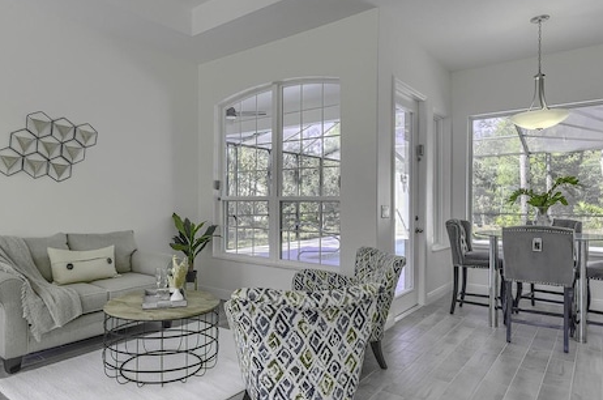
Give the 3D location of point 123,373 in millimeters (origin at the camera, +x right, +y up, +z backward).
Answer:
(-1232, -1194, -2702)

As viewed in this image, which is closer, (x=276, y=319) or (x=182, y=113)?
(x=276, y=319)

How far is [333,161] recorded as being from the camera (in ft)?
14.1

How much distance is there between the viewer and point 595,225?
4.91 metres

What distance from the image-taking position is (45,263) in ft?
11.3

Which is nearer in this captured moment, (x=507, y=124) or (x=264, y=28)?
(x=264, y=28)

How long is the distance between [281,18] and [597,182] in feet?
13.2

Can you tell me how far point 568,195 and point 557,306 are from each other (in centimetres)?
135

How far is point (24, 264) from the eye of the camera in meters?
3.23

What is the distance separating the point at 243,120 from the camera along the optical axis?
503 centimetres

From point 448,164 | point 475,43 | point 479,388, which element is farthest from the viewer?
point 448,164

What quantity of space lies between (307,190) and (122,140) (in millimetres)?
2109

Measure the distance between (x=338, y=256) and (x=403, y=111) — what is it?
183cm

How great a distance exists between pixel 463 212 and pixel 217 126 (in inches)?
136

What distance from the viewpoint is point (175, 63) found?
5.01 meters

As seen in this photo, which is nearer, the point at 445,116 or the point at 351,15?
the point at 351,15

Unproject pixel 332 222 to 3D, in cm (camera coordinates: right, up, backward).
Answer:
(31, -24, -430)

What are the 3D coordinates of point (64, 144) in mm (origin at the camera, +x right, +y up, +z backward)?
(-2325, 542, -3859)

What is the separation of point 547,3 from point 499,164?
2125 mm

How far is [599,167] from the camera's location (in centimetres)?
492

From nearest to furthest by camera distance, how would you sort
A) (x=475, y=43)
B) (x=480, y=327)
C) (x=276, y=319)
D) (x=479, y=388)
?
(x=276, y=319)
(x=479, y=388)
(x=480, y=327)
(x=475, y=43)

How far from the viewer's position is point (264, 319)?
1711 millimetres

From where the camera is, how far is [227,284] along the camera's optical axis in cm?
498
